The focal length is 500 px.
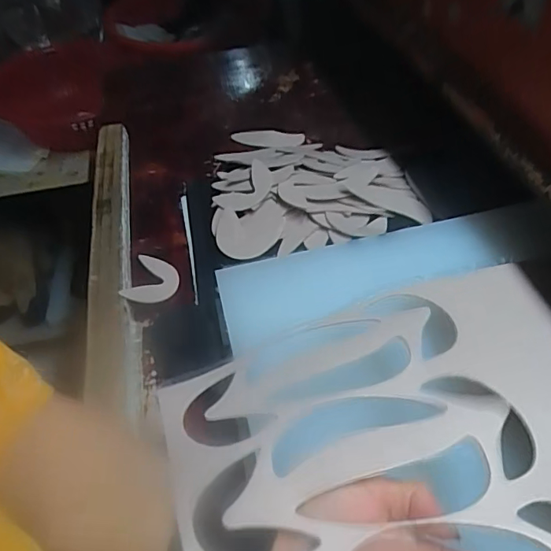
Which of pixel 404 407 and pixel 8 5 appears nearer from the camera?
pixel 404 407

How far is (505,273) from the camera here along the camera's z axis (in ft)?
1.31

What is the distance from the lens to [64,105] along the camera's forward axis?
3.507ft

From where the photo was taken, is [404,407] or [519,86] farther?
[519,86]

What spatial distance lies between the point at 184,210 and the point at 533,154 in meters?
0.36

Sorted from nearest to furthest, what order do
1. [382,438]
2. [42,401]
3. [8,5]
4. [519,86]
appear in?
1. [382,438]
2. [42,401]
3. [519,86]
4. [8,5]

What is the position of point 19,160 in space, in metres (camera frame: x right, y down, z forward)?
(-0.548, -0.246, 1.071)

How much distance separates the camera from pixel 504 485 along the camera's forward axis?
0.25 metres

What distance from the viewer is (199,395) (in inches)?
12.96

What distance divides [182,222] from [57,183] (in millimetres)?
546

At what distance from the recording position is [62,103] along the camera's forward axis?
1.08 m

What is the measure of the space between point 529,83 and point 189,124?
458 mm

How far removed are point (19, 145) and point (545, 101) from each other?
3.386 feet

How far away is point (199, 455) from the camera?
281 mm

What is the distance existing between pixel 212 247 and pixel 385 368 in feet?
0.86

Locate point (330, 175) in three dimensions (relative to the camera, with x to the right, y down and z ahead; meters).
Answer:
(0.060, -0.110, 0.553)

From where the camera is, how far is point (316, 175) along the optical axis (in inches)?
21.73

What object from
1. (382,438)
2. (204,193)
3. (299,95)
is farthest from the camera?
(299,95)

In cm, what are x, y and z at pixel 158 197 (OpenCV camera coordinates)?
(-13.9, -9.2, 59.5)

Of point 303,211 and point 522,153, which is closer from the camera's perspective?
point 522,153

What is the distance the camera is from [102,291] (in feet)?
1.56

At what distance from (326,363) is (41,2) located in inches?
47.25

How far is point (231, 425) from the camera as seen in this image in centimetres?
29.7
